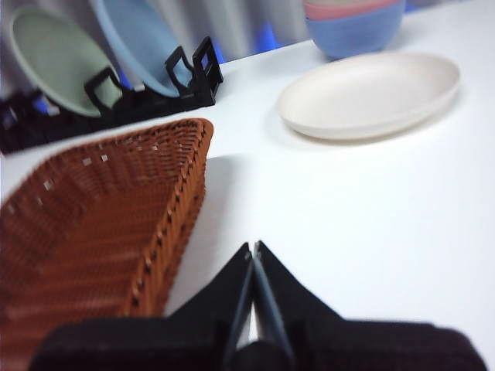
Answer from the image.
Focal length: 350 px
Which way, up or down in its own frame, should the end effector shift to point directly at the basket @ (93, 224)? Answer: Down.
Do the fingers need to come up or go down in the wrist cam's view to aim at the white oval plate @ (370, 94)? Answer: Up.
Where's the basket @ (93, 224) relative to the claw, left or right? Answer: Left.
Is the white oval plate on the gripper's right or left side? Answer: Right.
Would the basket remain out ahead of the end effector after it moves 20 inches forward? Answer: Nope.
